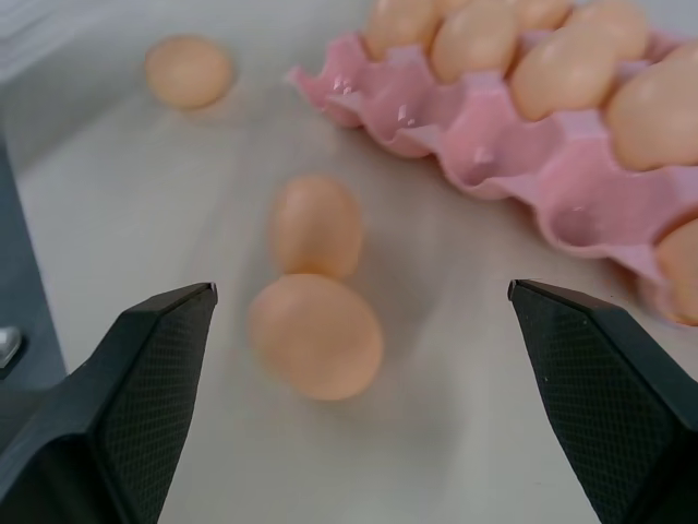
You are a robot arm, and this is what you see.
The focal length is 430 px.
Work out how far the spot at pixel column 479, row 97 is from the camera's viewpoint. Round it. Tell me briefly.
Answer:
The spot at pixel column 479, row 97 sits about 19 centimetres away.
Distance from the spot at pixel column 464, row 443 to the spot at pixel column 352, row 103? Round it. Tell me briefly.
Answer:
approx 16 centimetres
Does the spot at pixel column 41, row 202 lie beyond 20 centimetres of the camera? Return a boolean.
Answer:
true
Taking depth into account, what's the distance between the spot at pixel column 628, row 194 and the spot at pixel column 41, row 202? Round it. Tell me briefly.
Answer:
It comes to 29 centimetres.
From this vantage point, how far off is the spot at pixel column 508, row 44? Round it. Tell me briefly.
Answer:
Looks like 20 centimetres.
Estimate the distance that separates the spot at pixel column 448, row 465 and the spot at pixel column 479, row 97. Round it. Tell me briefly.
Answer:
15 centimetres or so.
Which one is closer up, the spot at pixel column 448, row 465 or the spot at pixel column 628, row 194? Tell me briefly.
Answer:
The spot at pixel column 448, row 465 is nearer the lens.
